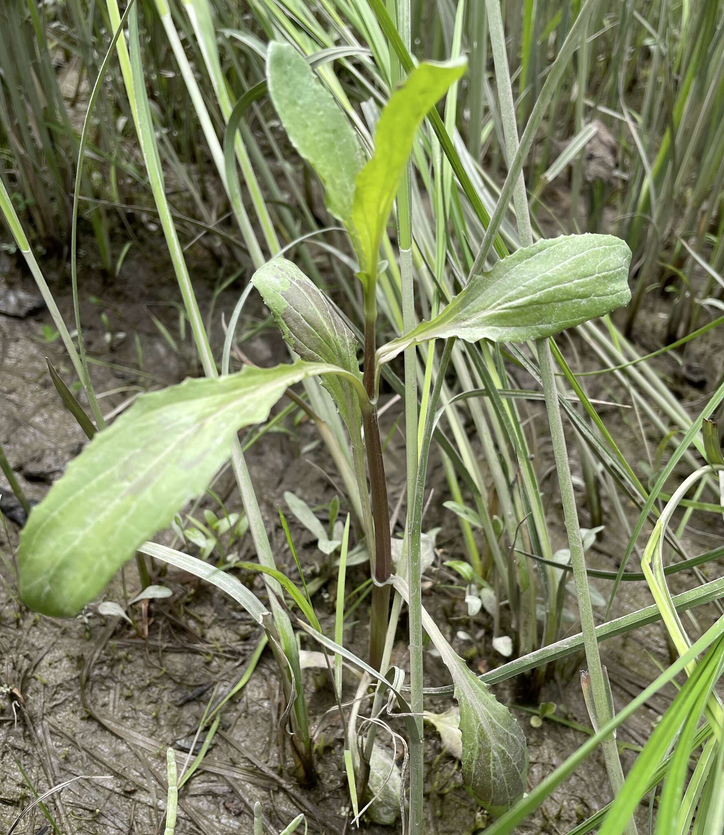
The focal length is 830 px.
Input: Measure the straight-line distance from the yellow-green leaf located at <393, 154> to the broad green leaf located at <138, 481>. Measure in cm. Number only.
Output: 8.5
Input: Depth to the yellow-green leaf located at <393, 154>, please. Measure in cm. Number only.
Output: 17.5
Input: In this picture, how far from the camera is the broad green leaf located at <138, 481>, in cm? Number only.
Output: 16.3
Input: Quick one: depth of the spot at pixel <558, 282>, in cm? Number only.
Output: 20.3
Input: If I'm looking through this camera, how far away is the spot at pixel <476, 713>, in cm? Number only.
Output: 22.7
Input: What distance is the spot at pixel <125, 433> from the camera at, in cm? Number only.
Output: 16.6
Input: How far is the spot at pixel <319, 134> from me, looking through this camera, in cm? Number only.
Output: 19.6
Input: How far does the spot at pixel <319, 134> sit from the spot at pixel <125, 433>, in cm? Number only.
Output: 8.4
